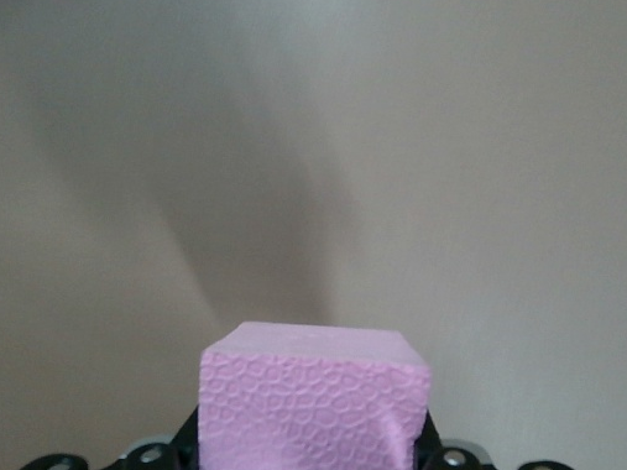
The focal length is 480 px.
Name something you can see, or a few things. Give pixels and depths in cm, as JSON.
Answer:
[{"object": "held pink cube", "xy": [311, 433], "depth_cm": 11.6}]

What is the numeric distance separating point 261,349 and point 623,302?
237mm

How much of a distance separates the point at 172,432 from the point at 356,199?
0.574 feet

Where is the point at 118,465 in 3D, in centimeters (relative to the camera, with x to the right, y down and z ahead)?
(-4.3, 5.1, 10.8)

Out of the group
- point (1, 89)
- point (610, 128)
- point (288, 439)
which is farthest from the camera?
point (1, 89)

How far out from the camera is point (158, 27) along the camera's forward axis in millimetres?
268

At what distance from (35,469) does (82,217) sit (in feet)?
0.663

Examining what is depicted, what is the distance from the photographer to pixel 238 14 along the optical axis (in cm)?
26.5

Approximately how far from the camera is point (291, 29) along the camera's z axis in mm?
263

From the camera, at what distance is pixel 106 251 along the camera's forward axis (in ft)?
0.920

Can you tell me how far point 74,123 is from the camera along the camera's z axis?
0.276 metres

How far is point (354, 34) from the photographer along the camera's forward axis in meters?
0.261

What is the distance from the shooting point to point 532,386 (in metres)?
0.270

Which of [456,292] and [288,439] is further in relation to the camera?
[456,292]

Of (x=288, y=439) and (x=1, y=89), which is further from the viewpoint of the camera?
(x=1, y=89)

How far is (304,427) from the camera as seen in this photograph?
11.6cm

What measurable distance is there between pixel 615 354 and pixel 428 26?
0.706ft

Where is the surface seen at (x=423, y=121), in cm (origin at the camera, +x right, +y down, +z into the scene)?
(6.1, -6.2, 26.2)
